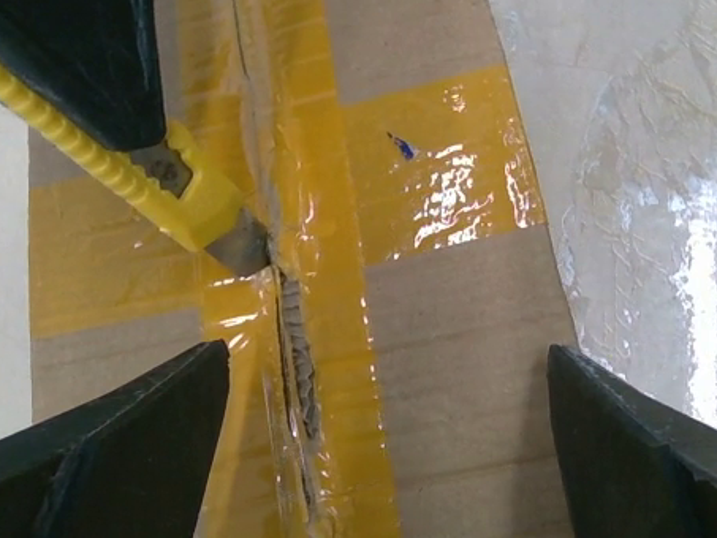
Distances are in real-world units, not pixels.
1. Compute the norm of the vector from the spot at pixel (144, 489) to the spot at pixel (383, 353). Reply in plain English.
The real-world distance between the spot at pixel (144, 489) and the spot at pixel (383, 353) is approximately 0.070 metres.
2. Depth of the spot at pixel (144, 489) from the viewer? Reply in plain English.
The range from the camera to the spot at pixel (144, 489) is 0.107 metres.
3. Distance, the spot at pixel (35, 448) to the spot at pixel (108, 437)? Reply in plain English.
The straight-line distance between the spot at pixel (35, 448) and the spot at pixel (108, 437) is 0.009 metres.
